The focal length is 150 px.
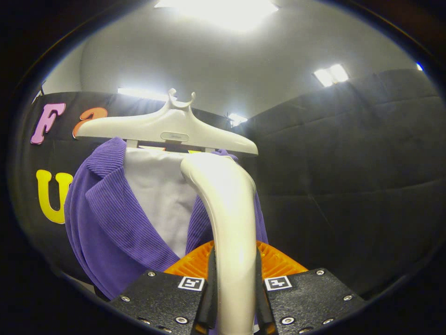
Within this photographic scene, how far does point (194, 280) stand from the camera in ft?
0.195

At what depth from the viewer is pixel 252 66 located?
1631 millimetres

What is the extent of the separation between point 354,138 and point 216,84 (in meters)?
2.251

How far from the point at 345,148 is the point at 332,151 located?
63mm

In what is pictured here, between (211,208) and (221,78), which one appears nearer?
(211,208)

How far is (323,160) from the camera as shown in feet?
1.768

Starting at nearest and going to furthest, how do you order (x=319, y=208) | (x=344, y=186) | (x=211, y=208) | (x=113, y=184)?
(x=211, y=208) < (x=113, y=184) < (x=344, y=186) < (x=319, y=208)

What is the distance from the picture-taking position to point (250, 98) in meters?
2.487

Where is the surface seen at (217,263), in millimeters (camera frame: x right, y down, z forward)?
(-6, 80, 91)

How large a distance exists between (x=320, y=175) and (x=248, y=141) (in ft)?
1.318

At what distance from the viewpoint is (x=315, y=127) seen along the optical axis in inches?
23.57

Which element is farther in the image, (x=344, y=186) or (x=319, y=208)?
(x=319, y=208)

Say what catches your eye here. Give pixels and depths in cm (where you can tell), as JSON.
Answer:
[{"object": "steamer", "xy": [226, 218], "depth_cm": 11.0}, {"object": "purple jacket", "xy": [113, 218], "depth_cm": 13.8}, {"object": "white panel", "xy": [161, 195], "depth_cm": 20.8}, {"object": "hanger", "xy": [168, 128]}]

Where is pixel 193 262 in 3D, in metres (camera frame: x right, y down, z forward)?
(-0.022, 0.076, 0.086)

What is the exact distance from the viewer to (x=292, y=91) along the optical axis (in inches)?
82.32

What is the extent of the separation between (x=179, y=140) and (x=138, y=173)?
0.097m

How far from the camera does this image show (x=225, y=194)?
0.120m

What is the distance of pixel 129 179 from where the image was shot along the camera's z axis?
185 mm
